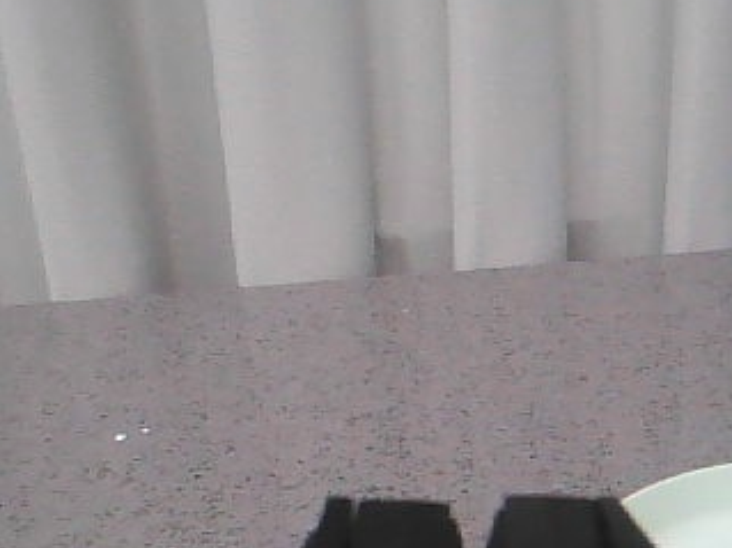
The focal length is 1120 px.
**what is distance between the surface at (409, 400) and the surface at (379, 79)**
roughly 238 millimetres

**Quick one: depth of the surface at (554, 468)?**
roughly 476 millimetres

**The surface at (409, 400) or the surface at (239, 76): which one is farther away from the camera?**
the surface at (239, 76)

**please estimate depth for the surface at (359, 432)**
roughly 525 millimetres

**please estimate depth for the surface at (372, 108)**
roughly 706 millimetres

**Say how far the surface at (696, 267) is from the surface at (359, 432).**
roughly 268 millimetres

**If I'm looking through this camera, how far away is the surface at (379, 79)?**
roughly 702 millimetres

